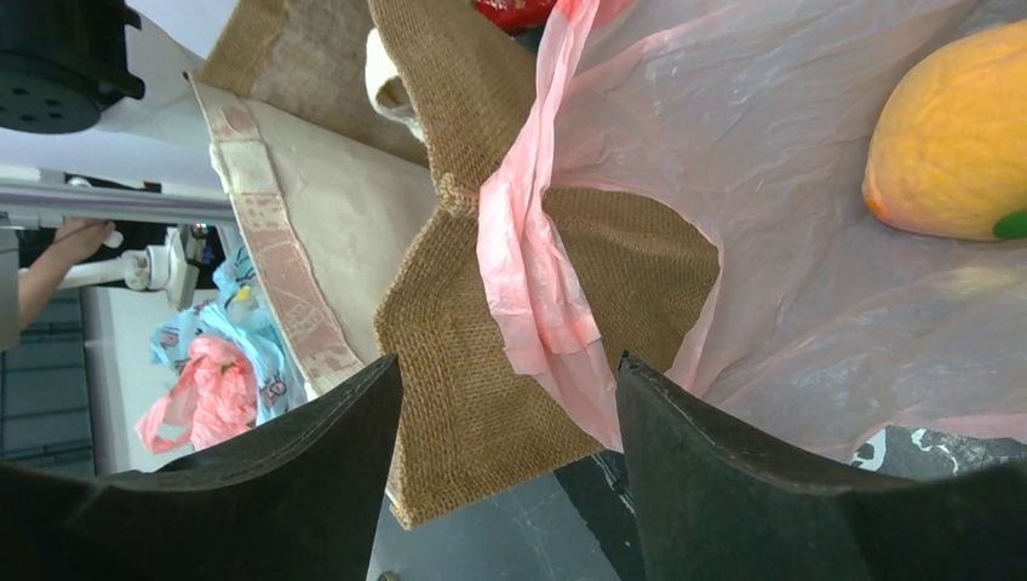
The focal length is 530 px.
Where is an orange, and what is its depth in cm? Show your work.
Location: (956, 133)
Endpoints: (944, 46), (944, 236)
Size in the image = 236 − 46 = 190 px
Physical size ≈ 6.9 cm
Depth = focal length × physical size ÷ size in the image = 530 × 6.9 ÷ 190 = 19.2 cm
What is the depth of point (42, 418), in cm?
202.3
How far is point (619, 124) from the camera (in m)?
0.18
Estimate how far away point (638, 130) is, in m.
0.19
